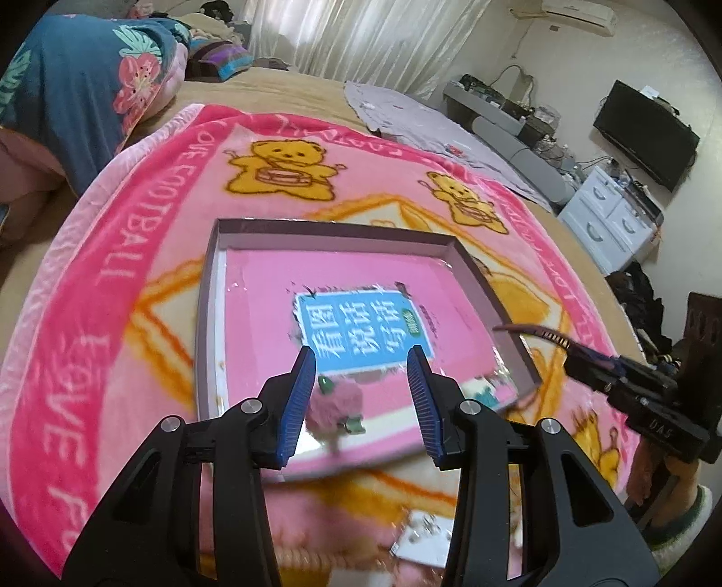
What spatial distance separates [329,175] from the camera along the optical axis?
431 millimetres

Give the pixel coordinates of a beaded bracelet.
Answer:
(307,558)

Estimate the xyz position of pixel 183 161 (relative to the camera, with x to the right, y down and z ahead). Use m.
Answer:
(-0.278, -0.199, 0.340)

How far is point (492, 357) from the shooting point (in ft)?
0.94

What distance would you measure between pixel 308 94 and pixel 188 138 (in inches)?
26.03

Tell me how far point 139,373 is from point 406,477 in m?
0.22

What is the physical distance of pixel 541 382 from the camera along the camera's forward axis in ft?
0.77

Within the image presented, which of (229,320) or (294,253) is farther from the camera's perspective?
(294,253)

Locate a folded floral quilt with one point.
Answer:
(85, 86)

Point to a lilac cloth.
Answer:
(419, 121)

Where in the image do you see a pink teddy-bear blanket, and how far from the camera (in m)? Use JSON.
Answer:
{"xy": [149, 190], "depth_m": 0.279}

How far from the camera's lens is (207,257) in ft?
0.68

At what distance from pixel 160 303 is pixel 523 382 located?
37.4 cm

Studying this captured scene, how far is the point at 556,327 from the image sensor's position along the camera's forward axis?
14.86 inches

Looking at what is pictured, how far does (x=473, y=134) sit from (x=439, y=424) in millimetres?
2599

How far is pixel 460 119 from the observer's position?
2.27 meters

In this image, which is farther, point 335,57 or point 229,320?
point 335,57

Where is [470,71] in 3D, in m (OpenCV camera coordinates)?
(1.166, -2.280, 2.101)

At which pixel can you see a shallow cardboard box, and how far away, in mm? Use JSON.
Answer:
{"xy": [205, 289], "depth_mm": 197}

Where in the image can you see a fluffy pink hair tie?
(336, 399)

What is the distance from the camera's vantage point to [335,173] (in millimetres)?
442

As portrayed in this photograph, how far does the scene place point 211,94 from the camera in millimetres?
626
